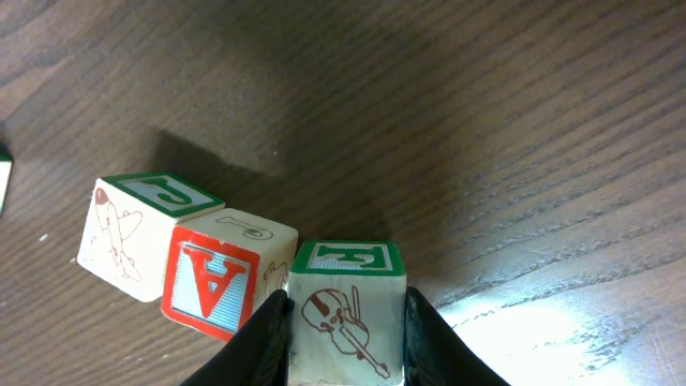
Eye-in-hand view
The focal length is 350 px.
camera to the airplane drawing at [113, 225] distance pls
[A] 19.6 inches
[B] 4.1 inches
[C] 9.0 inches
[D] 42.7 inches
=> B
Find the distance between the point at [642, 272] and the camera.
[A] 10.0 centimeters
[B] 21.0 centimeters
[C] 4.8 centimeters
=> A
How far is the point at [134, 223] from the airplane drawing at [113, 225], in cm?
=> 0.8 centimeters
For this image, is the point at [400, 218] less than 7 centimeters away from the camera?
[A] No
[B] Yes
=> A
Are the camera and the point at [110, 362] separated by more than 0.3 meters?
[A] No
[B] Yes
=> A
